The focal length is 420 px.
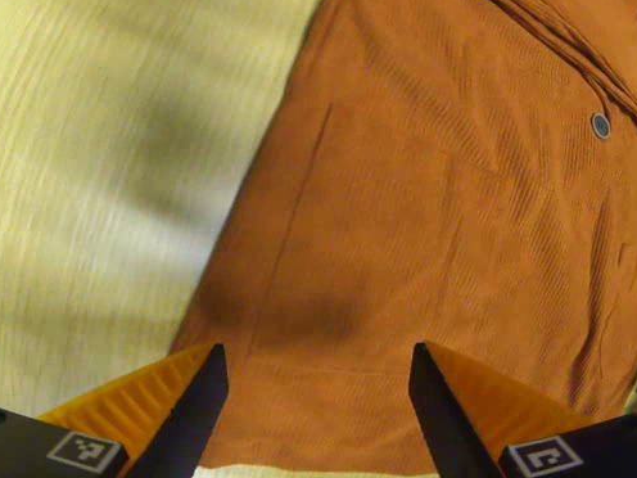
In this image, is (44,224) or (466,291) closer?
(44,224)

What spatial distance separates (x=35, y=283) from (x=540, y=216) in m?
0.291

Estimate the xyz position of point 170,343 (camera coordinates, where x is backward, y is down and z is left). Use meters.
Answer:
(-0.181, 0.058, 0.070)

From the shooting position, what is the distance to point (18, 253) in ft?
0.500

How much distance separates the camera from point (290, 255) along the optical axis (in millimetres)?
189

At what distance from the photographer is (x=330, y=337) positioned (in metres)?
0.199

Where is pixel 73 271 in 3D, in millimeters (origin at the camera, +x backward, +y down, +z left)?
(-163, 20, 110)

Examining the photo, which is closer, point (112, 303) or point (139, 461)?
point (139, 461)

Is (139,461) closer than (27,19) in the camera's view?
Yes

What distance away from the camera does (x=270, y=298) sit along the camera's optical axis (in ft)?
0.615

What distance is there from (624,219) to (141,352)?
0.377 metres

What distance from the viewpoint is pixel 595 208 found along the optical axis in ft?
0.889

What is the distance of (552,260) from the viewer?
25.3 centimetres

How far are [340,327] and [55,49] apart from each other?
20.7 centimetres

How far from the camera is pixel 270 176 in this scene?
18.6 cm

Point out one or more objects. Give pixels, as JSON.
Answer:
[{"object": "orange garment", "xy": [464, 193]}, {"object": "yellow wooden table", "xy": [0, 104]}]

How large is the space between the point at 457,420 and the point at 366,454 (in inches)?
5.93

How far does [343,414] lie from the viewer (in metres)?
0.206
